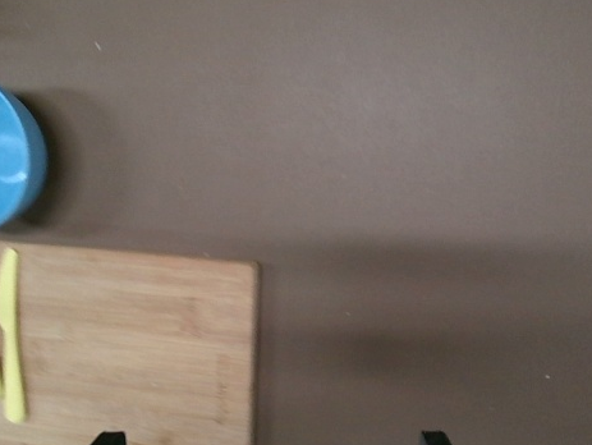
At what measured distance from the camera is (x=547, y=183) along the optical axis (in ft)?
1.287

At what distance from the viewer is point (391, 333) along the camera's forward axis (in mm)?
425

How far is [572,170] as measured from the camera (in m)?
0.388

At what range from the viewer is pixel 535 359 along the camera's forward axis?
405mm

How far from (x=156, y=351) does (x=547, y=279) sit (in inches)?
13.66

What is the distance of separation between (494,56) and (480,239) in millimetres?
144

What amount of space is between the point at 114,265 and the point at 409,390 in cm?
28.8

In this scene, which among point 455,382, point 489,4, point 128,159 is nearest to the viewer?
point 489,4

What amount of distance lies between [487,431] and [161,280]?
31.8cm

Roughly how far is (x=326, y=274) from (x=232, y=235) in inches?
3.57

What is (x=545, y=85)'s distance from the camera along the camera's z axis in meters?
0.386

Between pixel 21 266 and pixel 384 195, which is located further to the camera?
pixel 21 266

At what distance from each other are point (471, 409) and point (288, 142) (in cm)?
28.0

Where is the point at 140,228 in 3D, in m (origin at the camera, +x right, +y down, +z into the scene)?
(-0.143, 0.006, 0.457)

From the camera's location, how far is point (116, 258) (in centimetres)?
45.0

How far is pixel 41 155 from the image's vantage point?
1.417 feet

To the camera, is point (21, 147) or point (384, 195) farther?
point (21, 147)

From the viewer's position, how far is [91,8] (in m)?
0.446

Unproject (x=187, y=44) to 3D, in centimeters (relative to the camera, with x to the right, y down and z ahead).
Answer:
(-9.3, -15.2, 43.4)

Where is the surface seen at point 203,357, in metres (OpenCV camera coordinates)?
(-0.084, 0.123, 0.445)

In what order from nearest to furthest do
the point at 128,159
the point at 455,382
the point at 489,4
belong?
the point at 489,4
the point at 455,382
the point at 128,159

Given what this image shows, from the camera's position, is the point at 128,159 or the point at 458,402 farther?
the point at 128,159

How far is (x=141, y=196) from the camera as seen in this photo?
0.454m
